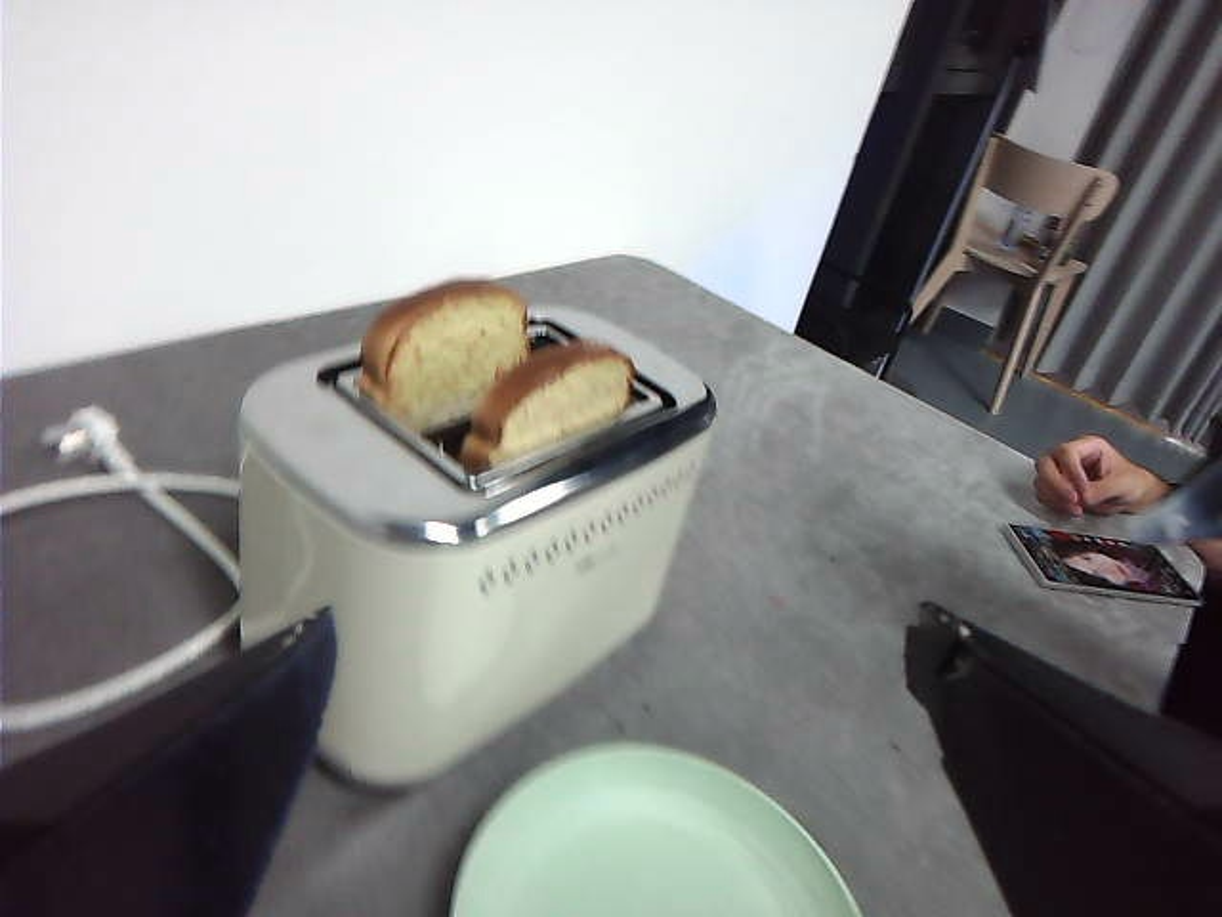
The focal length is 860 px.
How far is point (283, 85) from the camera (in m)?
0.728
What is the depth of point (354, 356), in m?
0.457
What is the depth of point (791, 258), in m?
1.657
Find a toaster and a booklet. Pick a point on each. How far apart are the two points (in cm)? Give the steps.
Toaster: pixel (478, 574), depth ≈ 38.0 cm
Booklet: pixel (1104, 562), depth ≈ 78.5 cm
Offset in the image plane ≈ 49.8 cm
Depth offset = 78.5 - 38.0 = 40.5 cm
Distance = sqrt(offset in the image plane^2 + depth offset^2) = sqrt(49.8^2 + 40.5^2) = 64.2 cm
